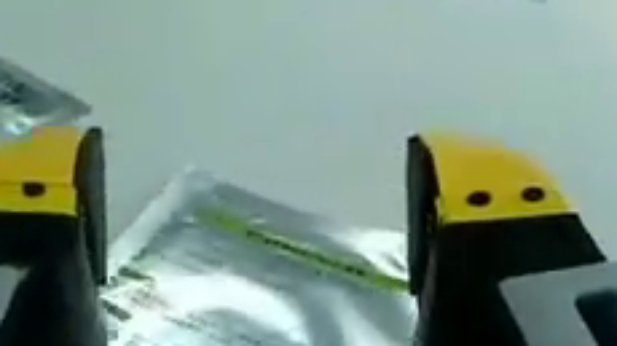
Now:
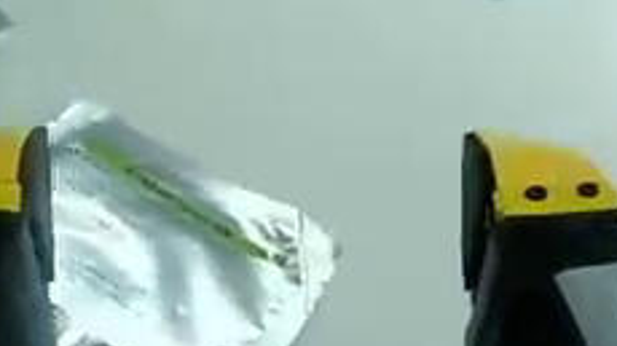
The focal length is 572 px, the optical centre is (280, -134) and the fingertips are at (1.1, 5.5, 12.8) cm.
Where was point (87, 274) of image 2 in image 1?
[239, 342]
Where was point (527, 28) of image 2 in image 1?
[571, 24]
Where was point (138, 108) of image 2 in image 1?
[243, 170]
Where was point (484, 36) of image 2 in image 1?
[532, 39]
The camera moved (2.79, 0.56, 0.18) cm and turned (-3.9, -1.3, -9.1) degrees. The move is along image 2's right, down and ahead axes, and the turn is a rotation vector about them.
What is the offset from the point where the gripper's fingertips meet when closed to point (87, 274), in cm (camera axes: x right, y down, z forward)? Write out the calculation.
Same point in image 1: (239, 342)
Lens distortion: too large to triangulate
Depth ~ 13.3 cm
Right of the camera ~ -5.9 cm
Down from the camera ~ 12.4 cm
Offset = (right, down, depth) - fingertips = (-5.9, 12.4, 13.3) - (1.1, 5.5, 12.8) = (-7.0, 6.9, 0.5) cm
Would closing now pinch that exact spot? no
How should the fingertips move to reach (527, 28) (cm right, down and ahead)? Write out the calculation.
Same point in image 1: (571, 24)
Lens distortion: too large to triangulate
Depth ~ 34.4 cm
Right of the camera ~ 16.4 cm
Down from the camera ~ 10.8 cm
Offset = (right, down, depth) - fingertips = (16.4, 10.8, 34.4) - (1.1, 5.5, 12.8) = (15.3, 5.3, 21.6) cm
Would closing now pinch that exact spot? no
